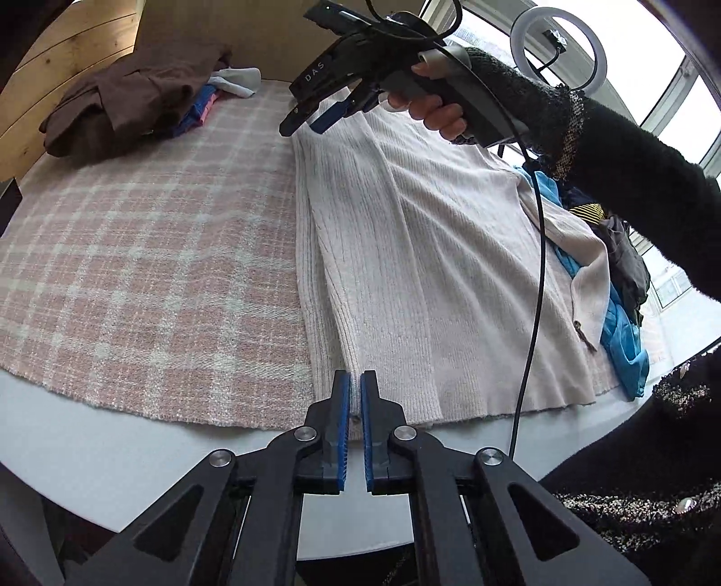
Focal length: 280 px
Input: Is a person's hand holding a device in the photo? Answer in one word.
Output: Yes
Input: How far is the surface at x=301, y=227 located from the cream ribbed sweater at x=406, y=235, in inches? Format: JSON
Output: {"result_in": 3.4}
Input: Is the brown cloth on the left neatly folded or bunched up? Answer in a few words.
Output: Bunched up in a pile
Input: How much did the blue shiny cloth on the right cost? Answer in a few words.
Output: Can't tell from the photo
Input: Camera distance of the pink plaid cloth at x=158, y=235, in inches? Format: JSON
Output: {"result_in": 6.6}
